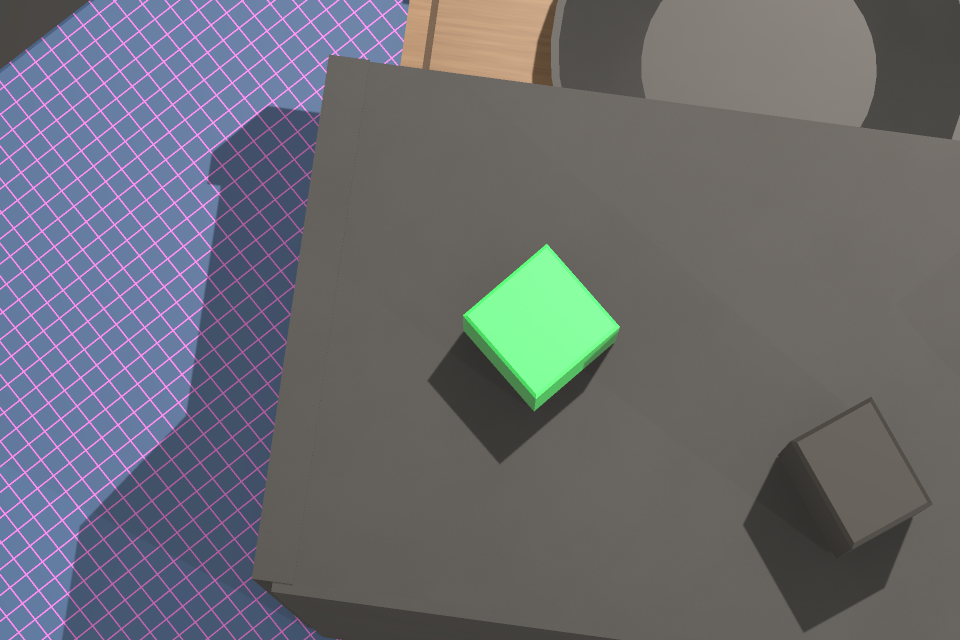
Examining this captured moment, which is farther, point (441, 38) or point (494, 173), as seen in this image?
point (441, 38)

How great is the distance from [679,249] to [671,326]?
0.090 ft

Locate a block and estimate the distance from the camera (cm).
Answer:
[854, 477], 102.2 cm

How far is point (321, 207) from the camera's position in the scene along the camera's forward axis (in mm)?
1083

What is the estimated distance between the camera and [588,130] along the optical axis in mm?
1088

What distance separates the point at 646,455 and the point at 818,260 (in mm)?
91

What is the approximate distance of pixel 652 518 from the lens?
1.068 meters

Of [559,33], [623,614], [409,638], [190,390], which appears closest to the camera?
[623,614]

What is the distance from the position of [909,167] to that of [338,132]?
0.657ft

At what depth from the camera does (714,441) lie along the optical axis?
1.072 meters

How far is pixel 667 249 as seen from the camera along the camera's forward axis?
1.081 meters

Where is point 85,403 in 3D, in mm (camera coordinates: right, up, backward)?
(-181, -38, -1426)

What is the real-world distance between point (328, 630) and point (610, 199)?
0.318 m

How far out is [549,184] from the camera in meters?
1.085

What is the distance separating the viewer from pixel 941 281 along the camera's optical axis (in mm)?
1080

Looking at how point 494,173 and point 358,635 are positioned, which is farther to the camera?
point 358,635

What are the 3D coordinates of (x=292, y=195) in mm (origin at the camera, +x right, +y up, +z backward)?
(-87, 58, -1440)

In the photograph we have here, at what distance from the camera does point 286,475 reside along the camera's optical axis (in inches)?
42.11
